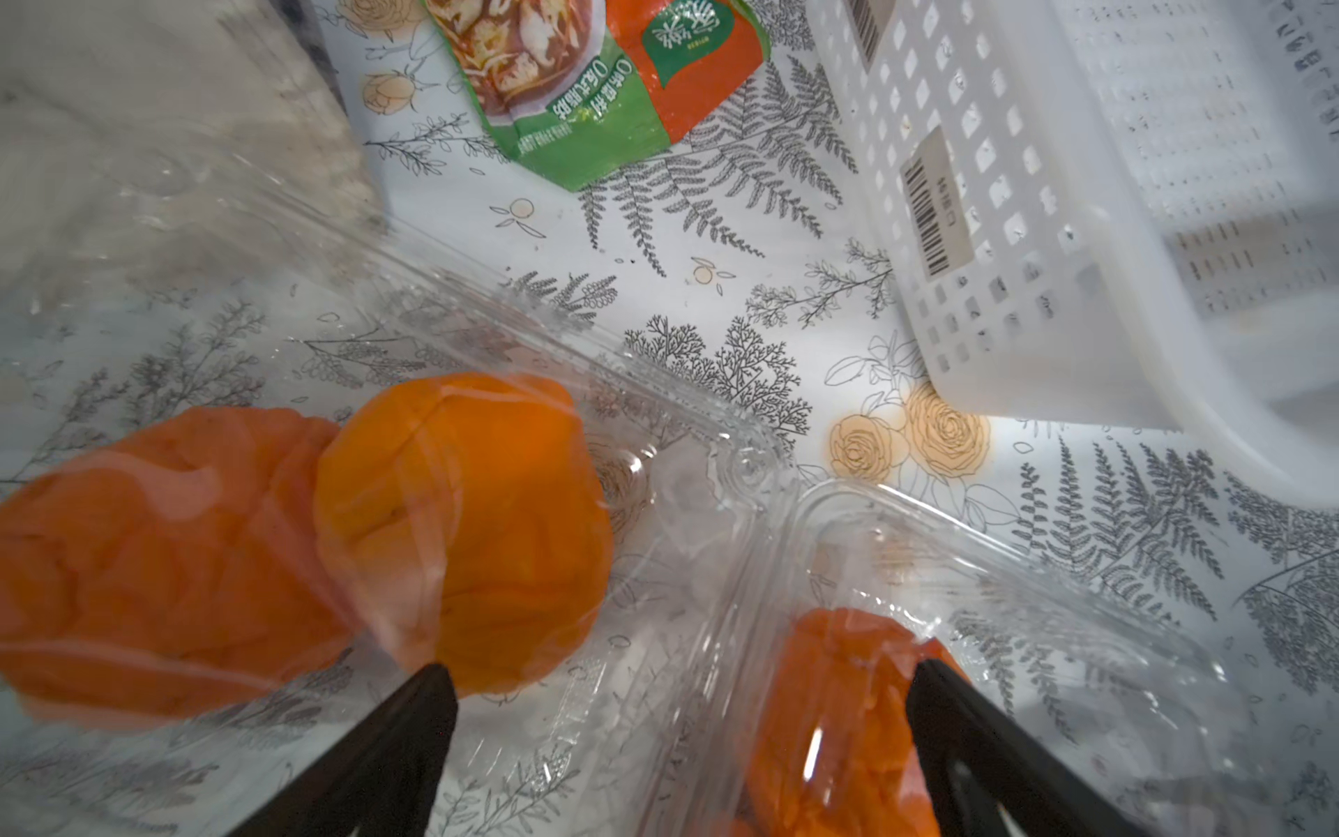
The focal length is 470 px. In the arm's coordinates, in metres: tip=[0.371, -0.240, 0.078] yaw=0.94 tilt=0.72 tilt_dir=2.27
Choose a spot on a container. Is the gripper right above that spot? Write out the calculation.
Container: at (1109, 687)
Where the gripper would land: (638, 624)
Offset right in the picture: about 0.184 m
Offset up in the picture: about -0.029 m
Picture right, in the arm's axes = (cos(yaw), sin(yaw)) = (cos(0.94), sin(0.94)) = (0.590, 0.808)
Picture up, in the arm's axes = (-sin(yaw), cos(yaw)) = (-0.808, 0.590)
Move = offset right * picture right + offset up * picture up = 0.184 * (0.590, 0.808) + (-0.029) * (-0.808, 0.590) = (0.132, 0.132) m
Target = tip + move = (0.371, -0.240) + (0.132, 0.132) = (0.503, -0.108) m
Length of the move = sqrt(0.132^2 + 0.132^2) = 0.187 m
Lined up (within 0.02 m)? 0.187 >= 0.02, so no
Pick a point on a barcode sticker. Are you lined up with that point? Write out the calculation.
Barcode sticker: at (927, 176)
Where the gripper would land: (638, 624)
Offset right in the picture: about 0.086 m
Offset up in the picture: about 0.132 m
Picture right, in the arm's axes = (cos(yaw), sin(yaw)) = (cos(0.94), sin(0.94)) = (0.590, 0.808)
Picture up, in the arm's axes = (-sin(yaw), cos(yaw)) = (-0.808, 0.590)
Move = offset right * picture right + offset up * picture up = 0.086 * (0.590, 0.808) + 0.132 * (-0.808, 0.590) = (-0.056, 0.147) m
Target = tip + move = (0.371, -0.240) + (-0.056, 0.147) = (0.315, -0.093) m
Length of the move = sqrt((-0.056)^2 + 0.147^2) = 0.157 m
Lined up (within 0.02 m)? 0.157 >= 0.02, so no
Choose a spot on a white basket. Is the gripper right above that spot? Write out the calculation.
White basket: at (1137, 126)
Where the gripper would land: (638, 624)
Offset right in the picture: about 0.256 m
Offset up in the picture: about 0.219 m
Picture right, in the arm's axes = (cos(yaw), sin(yaw)) = (cos(0.94), sin(0.94)) = (0.590, 0.808)
Picture up, in the arm's axes = (-sin(yaw), cos(yaw)) = (-0.808, 0.590)
Move = offset right * picture right + offset up * picture up = 0.256 * (0.590, 0.808) + 0.219 * (-0.808, 0.590) = (-0.026, 0.336) m
Target = tip + move = (0.371, -0.240) + (-0.026, 0.336) = (0.345, 0.096) m
Length of the move = sqrt((-0.026)^2 + 0.336^2) = 0.337 m
Lined up (within 0.02 m)? 0.337 >= 0.02, so no
